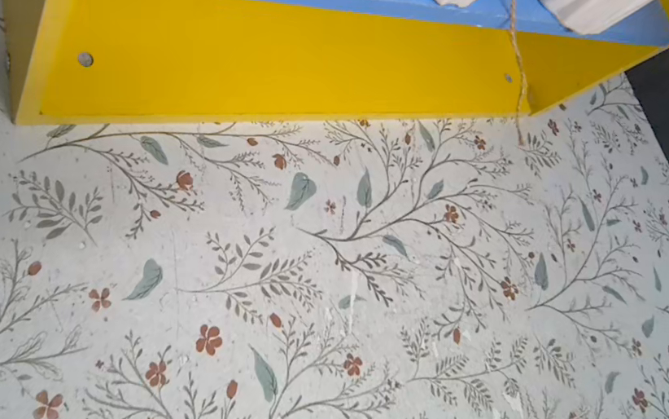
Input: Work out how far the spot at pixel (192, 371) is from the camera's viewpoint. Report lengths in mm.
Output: 313 mm
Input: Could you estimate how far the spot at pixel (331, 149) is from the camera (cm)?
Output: 43 cm
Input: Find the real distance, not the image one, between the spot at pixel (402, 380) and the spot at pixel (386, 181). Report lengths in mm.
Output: 138 mm
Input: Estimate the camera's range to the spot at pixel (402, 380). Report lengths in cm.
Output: 40 cm
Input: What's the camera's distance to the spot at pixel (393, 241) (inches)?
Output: 17 in
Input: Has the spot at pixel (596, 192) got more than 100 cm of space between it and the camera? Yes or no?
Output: no
